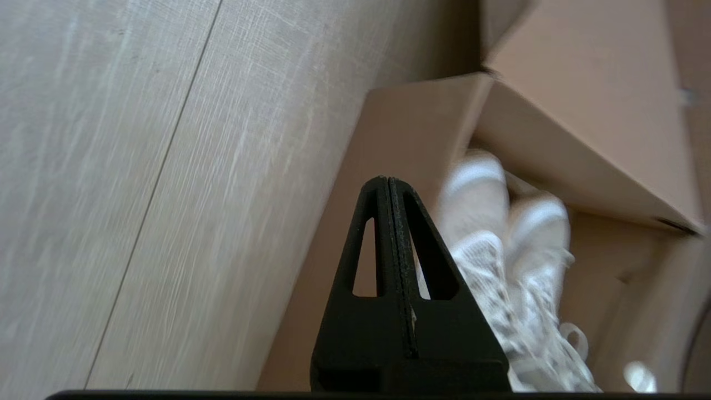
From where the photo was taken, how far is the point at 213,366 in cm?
28.1

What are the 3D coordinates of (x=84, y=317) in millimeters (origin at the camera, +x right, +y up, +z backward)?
(-177, -73, -235)

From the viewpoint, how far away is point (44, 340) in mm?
228

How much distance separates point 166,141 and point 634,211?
406mm

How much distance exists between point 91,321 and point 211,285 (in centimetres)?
7.6

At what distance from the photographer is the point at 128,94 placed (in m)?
0.223

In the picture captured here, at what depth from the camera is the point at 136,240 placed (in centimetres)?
24.0

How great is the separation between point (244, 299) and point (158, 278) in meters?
0.064

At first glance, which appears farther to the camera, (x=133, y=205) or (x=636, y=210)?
(x=636, y=210)

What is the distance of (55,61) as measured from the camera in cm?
20.4

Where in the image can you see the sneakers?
[500,261]

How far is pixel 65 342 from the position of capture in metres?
0.233

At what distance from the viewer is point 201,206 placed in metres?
0.253

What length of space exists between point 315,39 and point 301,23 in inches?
0.57

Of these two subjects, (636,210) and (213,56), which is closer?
(213,56)

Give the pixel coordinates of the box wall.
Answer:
(339, 223)

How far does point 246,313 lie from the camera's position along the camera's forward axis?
0.286m

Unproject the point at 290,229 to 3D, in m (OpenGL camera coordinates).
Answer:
(-0.052, -0.020, -0.292)
